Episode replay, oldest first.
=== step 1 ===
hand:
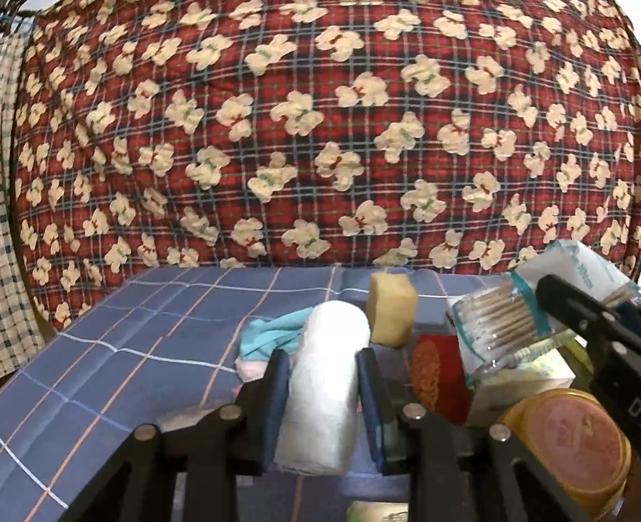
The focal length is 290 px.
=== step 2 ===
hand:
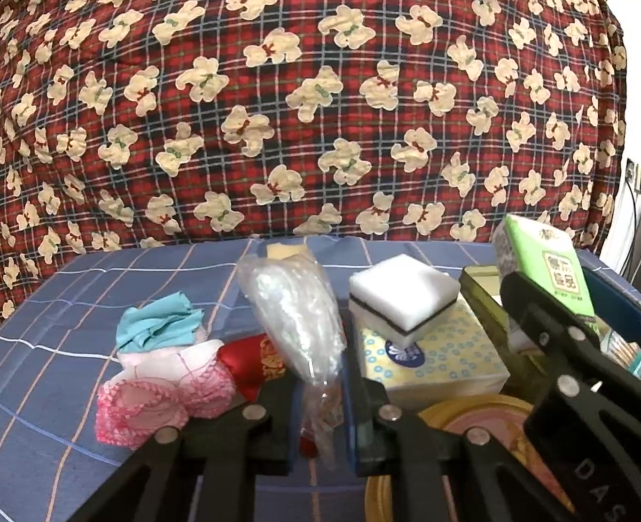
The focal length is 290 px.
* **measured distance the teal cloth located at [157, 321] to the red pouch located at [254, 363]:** 4 inches
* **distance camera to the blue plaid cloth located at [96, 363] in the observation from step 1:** 9 inches
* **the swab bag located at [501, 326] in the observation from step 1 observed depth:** 5 inches
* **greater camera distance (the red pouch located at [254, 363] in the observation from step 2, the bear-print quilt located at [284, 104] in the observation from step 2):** the bear-print quilt
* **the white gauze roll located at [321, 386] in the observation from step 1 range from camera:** 4 inches
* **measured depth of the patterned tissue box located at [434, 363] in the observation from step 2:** 6 inches
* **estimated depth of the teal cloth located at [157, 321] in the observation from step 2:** 7 inches
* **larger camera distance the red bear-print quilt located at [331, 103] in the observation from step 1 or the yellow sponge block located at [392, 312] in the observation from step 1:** the red bear-print quilt
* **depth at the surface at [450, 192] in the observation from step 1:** 17 inches
